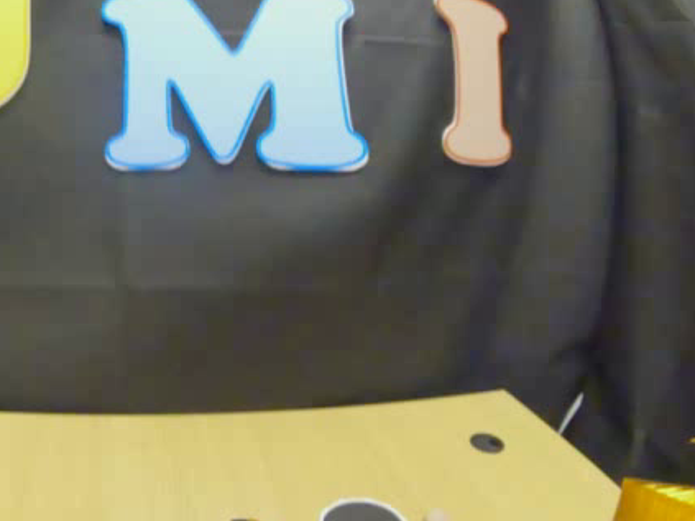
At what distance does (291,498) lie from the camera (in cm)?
52.2

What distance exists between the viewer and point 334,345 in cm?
99.2

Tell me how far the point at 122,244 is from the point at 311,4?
611mm

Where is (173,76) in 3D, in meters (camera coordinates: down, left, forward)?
(-0.352, 0.262, 0.788)

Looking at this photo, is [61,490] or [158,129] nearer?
[61,490]

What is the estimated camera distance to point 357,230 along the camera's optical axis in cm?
98.0

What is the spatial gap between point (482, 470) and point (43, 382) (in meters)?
0.737

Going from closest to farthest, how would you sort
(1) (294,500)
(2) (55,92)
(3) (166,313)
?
(1) (294,500), (2) (55,92), (3) (166,313)

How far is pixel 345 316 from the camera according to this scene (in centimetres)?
99.3

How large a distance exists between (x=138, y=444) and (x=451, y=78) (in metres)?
0.950

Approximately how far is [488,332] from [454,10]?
764 millimetres

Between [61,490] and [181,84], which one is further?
[181,84]

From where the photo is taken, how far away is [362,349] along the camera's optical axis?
1.017m

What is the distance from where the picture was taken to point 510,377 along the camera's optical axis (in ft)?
4.024

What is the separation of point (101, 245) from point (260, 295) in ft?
0.976

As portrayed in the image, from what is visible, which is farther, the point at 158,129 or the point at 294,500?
the point at 158,129

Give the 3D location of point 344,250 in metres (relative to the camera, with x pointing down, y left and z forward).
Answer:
(-0.020, 0.006, 0.975)

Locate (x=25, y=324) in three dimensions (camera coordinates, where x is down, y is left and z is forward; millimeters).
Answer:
(124, 533, 744)

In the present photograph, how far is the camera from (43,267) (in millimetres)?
746

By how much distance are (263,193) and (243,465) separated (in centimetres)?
52.4

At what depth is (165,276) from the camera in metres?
0.841

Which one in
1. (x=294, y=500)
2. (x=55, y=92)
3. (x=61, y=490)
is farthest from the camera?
(x=55, y=92)

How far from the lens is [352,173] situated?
0.960m
